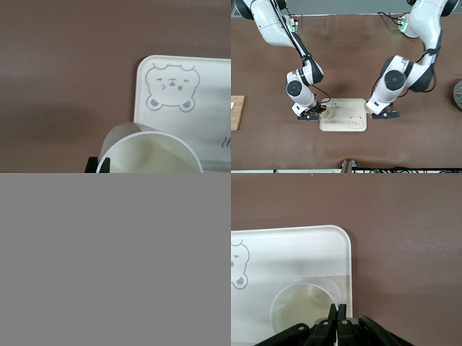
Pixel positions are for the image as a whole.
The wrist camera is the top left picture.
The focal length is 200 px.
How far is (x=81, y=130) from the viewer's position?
1.226ft

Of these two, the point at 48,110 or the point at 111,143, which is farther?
the point at 48,110

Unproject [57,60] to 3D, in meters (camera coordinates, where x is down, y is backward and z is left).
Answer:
(-0.048, -0.367, 0.109)

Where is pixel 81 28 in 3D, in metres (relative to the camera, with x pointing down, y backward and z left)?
(-0.105, -0.365, 0.063)

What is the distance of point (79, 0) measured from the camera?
0.364 meters

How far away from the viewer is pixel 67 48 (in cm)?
36.6

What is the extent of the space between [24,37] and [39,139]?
197 millimetres

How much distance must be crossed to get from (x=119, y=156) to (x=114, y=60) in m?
0.203

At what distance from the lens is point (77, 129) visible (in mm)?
373

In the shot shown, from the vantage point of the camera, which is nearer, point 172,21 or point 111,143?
point 111,143

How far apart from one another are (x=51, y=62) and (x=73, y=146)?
6.59 inches

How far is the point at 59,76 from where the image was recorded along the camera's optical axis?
368mm

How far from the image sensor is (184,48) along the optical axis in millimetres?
372

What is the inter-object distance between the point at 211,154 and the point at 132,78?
21.9 cm

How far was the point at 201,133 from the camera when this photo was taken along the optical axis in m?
0.378

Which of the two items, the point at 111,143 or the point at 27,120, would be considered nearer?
the point at 111,143

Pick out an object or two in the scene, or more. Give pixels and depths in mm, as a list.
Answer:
- tray (209, 104): 375 mm

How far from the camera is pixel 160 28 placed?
36.9 cm
